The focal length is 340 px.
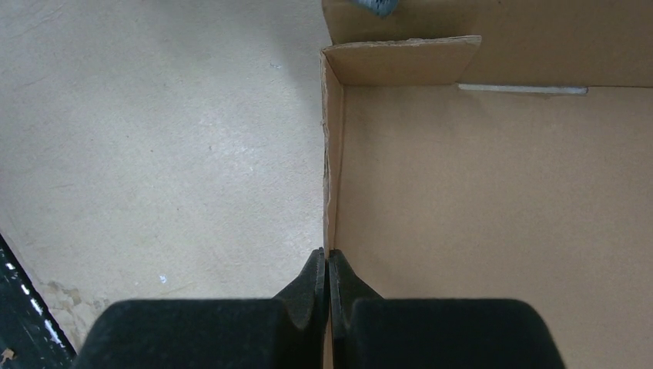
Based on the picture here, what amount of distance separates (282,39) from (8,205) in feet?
0.764

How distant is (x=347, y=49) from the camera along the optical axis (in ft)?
0.449

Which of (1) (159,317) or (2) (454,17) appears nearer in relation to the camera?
(1) (159,317)

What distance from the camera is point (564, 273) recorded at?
0.554 ft

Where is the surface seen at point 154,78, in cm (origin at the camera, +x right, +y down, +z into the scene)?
(-11.1, -6.9, 20.7)

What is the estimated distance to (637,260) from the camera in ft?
0.534

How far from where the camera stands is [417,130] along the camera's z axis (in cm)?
17.8

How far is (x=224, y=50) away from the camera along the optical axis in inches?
7.74

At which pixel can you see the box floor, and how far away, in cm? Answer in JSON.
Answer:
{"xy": [493, 216], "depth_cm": 17.4}

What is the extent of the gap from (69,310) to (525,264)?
30.0 cm

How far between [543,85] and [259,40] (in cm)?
15.3

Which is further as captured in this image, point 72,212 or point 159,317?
point 72,212

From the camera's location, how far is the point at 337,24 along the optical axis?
0.426 feet

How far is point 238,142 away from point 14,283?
20.4 cm

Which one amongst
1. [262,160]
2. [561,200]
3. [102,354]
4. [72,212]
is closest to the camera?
[102,354]

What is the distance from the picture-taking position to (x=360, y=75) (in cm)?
16.4

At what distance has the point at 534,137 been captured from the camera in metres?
0.167

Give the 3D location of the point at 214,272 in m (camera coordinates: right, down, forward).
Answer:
(-0.075, 0.053, 0.211)
